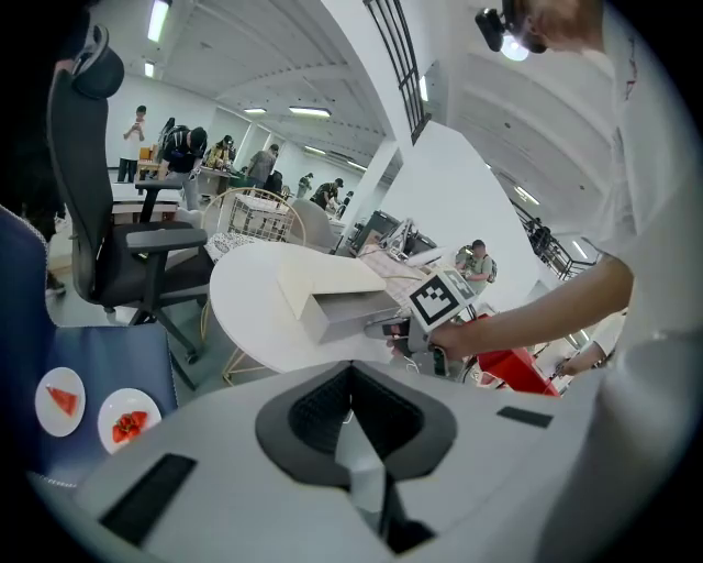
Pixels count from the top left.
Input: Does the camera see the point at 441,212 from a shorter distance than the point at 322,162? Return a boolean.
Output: true
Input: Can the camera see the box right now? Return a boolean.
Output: true
